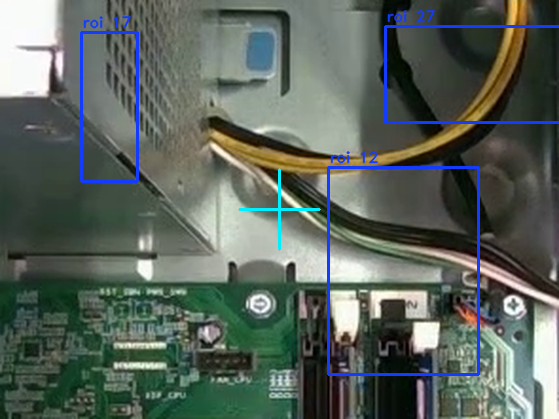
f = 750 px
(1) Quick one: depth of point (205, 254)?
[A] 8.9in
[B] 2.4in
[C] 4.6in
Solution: [A] 8.9in
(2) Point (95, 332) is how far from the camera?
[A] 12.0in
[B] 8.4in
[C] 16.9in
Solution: [B] 8.4in
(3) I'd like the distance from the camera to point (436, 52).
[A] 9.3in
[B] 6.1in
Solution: [A] 9.3in
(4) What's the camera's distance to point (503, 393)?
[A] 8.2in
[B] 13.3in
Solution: [A] 8.2in
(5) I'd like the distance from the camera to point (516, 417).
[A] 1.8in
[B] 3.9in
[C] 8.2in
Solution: [C] 8.2in
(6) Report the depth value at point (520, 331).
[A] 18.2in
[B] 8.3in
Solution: [B] 8.3in
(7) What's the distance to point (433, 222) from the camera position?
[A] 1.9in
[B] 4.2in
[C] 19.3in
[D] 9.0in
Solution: [D] 9.0in
